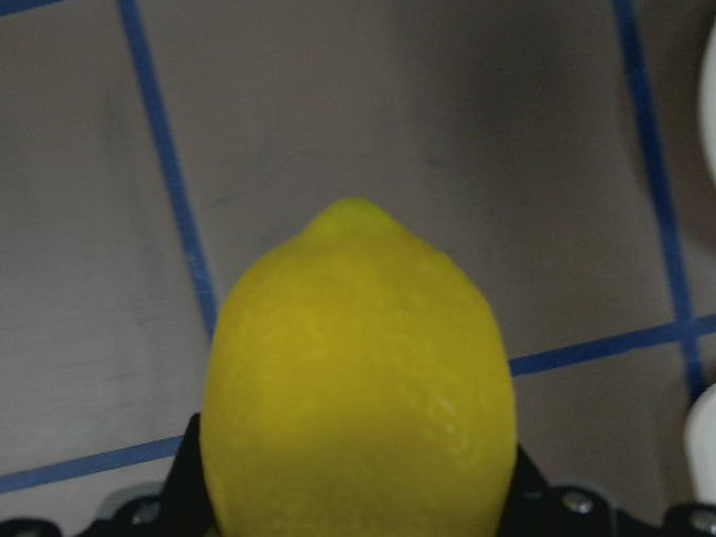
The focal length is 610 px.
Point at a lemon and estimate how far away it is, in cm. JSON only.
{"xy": [359, 417], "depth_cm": 9.9}
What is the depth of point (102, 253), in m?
0.314
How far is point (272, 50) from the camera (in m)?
0.303
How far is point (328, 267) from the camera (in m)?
0.116
